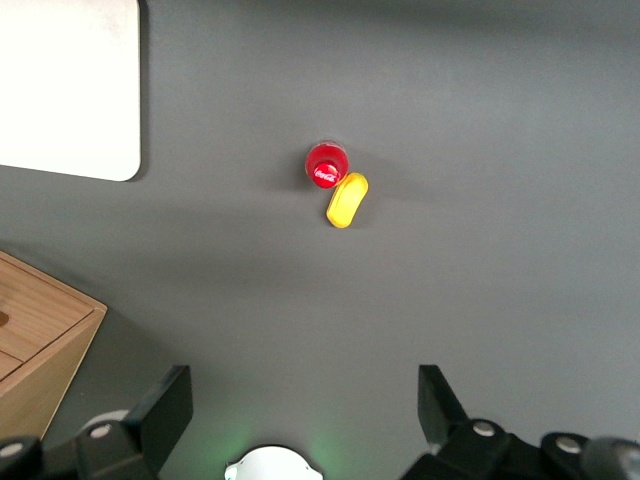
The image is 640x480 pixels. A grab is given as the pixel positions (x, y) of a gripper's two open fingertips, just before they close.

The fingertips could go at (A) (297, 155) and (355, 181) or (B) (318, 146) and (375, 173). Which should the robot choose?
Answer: A

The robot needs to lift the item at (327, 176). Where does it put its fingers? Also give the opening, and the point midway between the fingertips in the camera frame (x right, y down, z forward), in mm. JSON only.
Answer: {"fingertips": [[299, 165], [352, 164]], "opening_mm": 56, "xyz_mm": [2, -81, 413]}

